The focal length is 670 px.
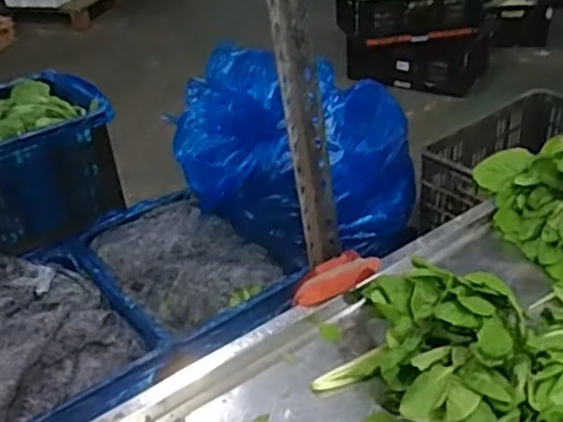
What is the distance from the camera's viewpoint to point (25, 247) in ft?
5.102

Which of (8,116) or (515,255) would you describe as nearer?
(515,255)

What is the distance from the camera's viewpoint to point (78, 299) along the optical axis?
1393mm

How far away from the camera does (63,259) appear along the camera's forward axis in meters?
1.542

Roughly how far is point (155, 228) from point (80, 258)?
0.185m

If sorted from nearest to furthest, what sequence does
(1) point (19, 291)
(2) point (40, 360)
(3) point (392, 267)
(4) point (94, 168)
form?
(3) point (392, 267), (2) point (40, 360), (1) point (19, 291), (4) point (94, 168)

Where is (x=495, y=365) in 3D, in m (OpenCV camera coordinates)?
(0.186, 0.134, 0.582)

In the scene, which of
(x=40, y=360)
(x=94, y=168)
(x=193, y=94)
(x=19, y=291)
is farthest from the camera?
(x=193, y=94)

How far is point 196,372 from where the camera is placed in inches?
26.46

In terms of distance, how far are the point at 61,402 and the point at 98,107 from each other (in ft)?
2.193

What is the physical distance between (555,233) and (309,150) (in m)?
0.323

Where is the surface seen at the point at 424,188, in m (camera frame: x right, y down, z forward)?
(0.327, -0.051, 1.538)

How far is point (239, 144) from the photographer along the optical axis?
1.508 metres

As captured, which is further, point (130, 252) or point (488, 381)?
point (130, 252)

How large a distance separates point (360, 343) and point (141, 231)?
0.988 meters

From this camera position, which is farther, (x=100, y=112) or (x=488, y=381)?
(x=100, y=112)

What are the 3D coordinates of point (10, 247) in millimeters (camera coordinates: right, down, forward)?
(-615, 83, 1530)

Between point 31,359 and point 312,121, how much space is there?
2.755 ft

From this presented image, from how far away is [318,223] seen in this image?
0.728m

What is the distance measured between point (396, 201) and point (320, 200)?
83.1 cm

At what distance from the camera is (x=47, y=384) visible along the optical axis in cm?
122.6

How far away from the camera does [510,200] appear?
85.5cm

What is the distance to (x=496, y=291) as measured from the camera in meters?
0.606
